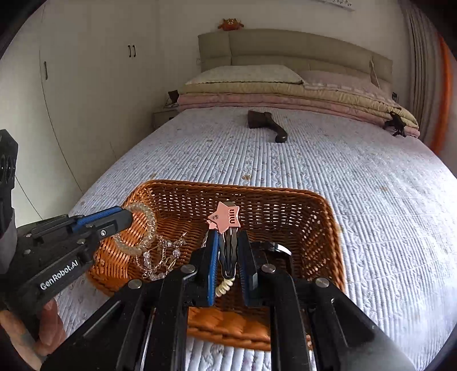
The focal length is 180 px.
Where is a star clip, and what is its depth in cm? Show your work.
Position in the image: (227, 218)
Edge pixels: (207, 218), (238, 216)
Size in the image = sqrt((238 - 207)**2 + (218 - 216)**2) = 31 px
Actual size ~ 2.2 cm
Depth = focal length * actual size / size in the image = 180 * 2.2 / 31 = 12.8 cm
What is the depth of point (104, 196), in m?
0.352
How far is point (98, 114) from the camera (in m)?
0.916
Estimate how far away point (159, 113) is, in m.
1.476
